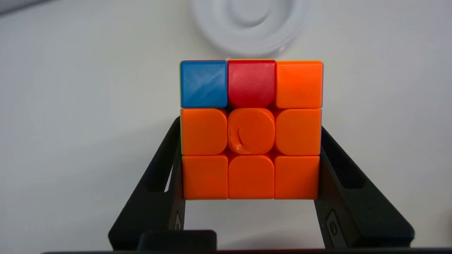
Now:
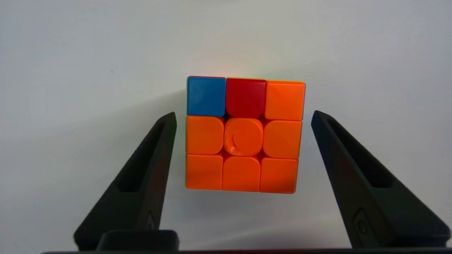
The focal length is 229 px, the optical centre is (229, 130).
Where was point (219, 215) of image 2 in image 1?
[220, 224]
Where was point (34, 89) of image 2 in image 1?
[92, 135]
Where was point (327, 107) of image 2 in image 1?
hidden
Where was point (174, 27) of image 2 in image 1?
hidden
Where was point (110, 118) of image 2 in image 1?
[142, 154]
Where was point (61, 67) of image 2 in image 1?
[111, 120]
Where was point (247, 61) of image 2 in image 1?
hidden
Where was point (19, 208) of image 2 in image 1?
[76, 221]
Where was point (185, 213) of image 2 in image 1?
[194, 223]
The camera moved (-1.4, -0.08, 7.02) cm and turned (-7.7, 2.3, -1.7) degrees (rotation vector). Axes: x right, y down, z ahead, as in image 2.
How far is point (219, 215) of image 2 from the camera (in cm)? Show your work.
Match in image 1: (220, 224)
Lens distortion: small
Without the rotation = (220, 224) rotated by (7.7, -2.3, 1.7) degrees = (209, 189)
Disparity in y = 189 - 215 = -26 px
Pixels from centre = 189 - 130 = 59 px
Depth = (focal length · move down - pixels from centre · move ahead) / disparity = (229 · (-0.08) - 59 · 7.02) / (-26) = (-18.32 - 414.18) / (-26) = -432.5 / (-26) = 16.6 cm
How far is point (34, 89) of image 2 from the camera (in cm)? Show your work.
Match in image 1: (92, 135)
Lens distortion: small
Without the rotation = (92, 135) rotated by (7.7, -2.3, 1.7) degrees = (78, 99)
Disparity in x = 78 - 34 = 44 px
Pixels from centre = 78 - 229 = -151 px
Depth = (focal length · move right - pixels from centre · move ahead) / disparity = (229 · (-1.4) - (-151) · 7.02) / 44 = (-320.6 - (-1060.02)) / 44 = 739.42 / 44 = 16.8 cm
